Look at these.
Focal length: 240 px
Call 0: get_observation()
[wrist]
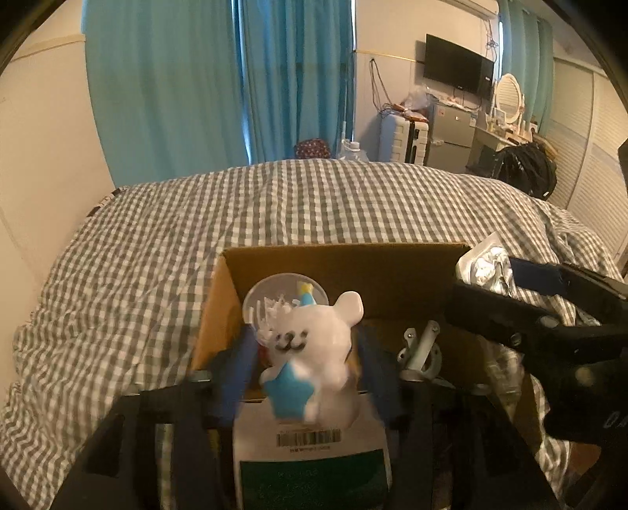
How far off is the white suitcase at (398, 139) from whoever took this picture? 142.3cm
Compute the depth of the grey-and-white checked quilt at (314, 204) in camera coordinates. 37.5cm
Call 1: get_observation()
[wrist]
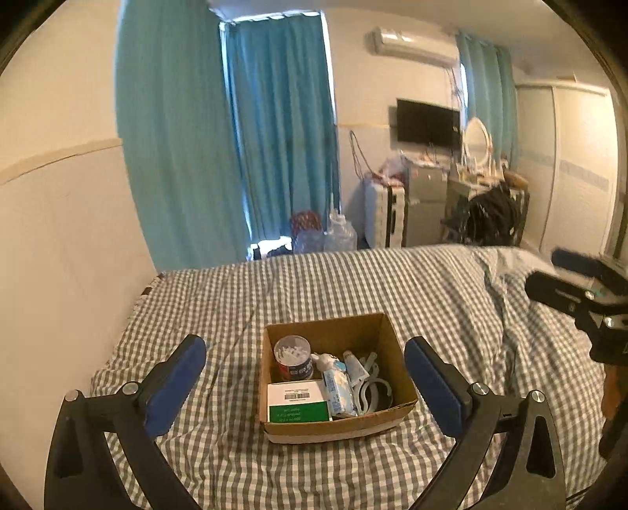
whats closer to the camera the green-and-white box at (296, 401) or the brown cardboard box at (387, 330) the green-and-white box
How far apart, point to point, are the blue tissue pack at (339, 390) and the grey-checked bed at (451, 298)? 40.2cm
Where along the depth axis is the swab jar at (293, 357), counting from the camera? 37.4cm
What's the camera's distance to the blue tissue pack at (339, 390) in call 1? 30.6cm
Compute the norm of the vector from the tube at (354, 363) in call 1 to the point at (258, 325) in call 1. 23.4cm
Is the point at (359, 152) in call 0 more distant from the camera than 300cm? no
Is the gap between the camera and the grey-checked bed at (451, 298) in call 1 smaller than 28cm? no
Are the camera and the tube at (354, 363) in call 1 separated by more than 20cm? yes
